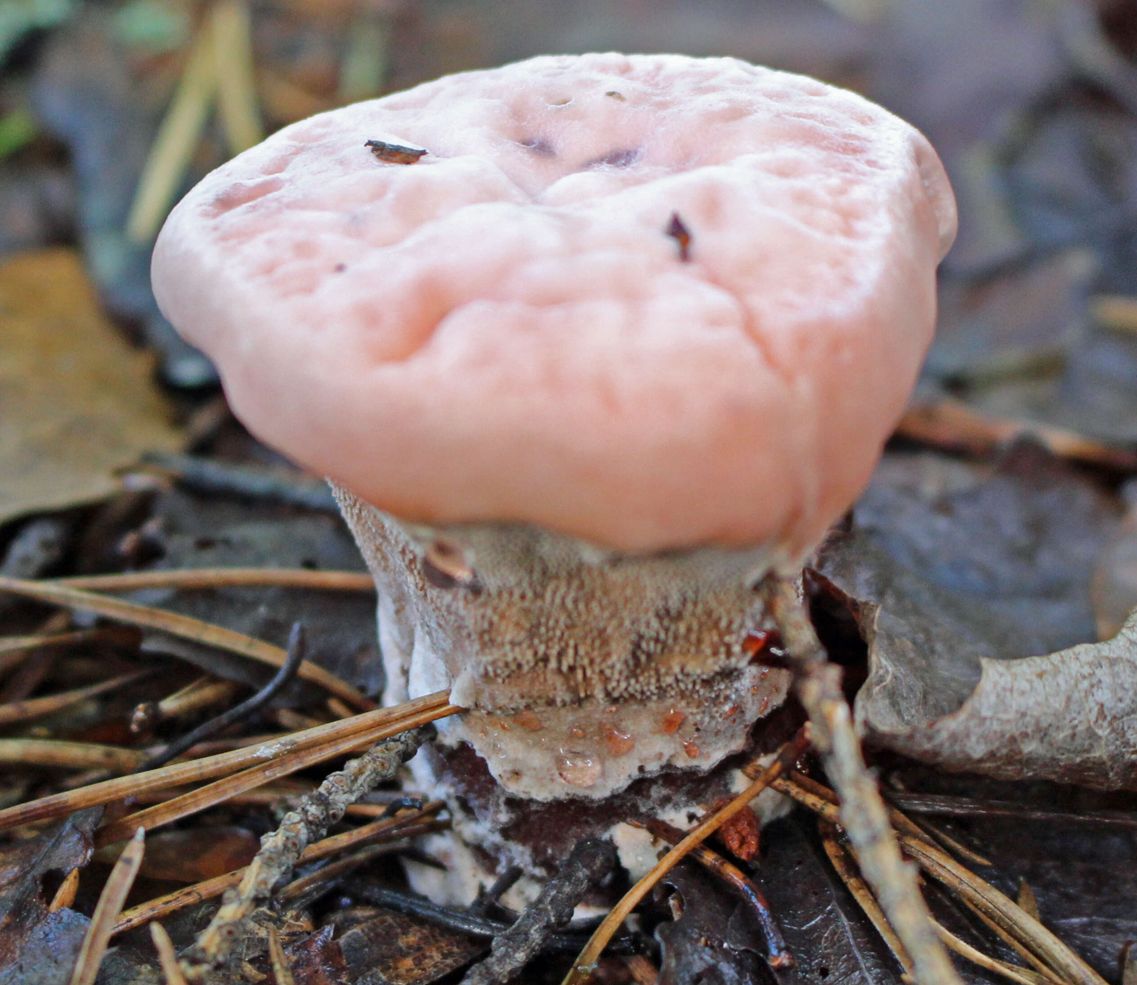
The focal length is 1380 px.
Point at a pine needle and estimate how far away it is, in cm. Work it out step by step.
Position in the image: (258, 777)
Edges: (95, 839), (449, 705)
Span in pixels = √((449 − 95)² + (839 − 705)²) = 379 px
True span ≈ 2.6 cm
Distance from the camera = focal length × true span ÷ span in pixels = 1380 × 2.6 ÷ 379 = 9.5 cm
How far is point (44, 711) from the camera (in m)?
0.107
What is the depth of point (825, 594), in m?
0.103
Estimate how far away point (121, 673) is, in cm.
11.2
